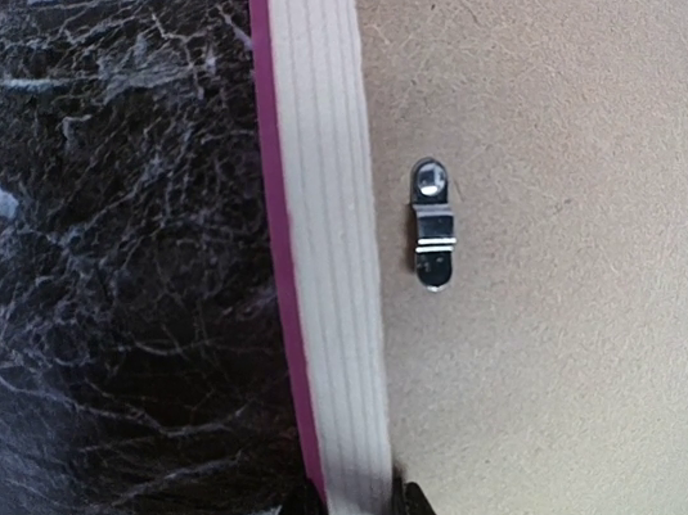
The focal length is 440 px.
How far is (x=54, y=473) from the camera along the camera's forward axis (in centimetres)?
7.6

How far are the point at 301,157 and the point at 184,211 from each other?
0.082 feet

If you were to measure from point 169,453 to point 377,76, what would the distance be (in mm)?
90

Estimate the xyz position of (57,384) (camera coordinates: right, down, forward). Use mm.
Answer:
(-59, 26, 74)

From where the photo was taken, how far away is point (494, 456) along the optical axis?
0.108 metres

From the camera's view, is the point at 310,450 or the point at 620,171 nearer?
the point at 310,450

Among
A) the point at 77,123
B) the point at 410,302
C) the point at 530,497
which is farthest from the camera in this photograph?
the point at 530,497

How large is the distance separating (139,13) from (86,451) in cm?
9.0

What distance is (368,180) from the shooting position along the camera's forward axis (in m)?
0.076

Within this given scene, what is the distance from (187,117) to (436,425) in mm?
87

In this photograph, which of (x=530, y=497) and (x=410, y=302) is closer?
(x=410, y=302)

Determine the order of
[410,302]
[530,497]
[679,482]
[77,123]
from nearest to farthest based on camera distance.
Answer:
[77,123] → [410,302] → [530,497] → [679,482]

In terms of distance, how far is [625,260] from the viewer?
11.4 cm

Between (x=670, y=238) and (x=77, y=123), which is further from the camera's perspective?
(x=670, y=238)

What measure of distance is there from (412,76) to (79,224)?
70 millimetres

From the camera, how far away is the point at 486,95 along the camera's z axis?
3.54 inches

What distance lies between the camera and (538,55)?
0.303 ft

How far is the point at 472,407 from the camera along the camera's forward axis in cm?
10.2

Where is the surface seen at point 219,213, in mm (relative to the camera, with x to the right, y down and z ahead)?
(-23, -8, 80)

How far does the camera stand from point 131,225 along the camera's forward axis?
75mm

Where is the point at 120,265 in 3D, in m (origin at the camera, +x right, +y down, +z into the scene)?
(-0.042, 0.001, 0.076)

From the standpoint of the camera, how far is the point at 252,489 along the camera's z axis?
93 mm
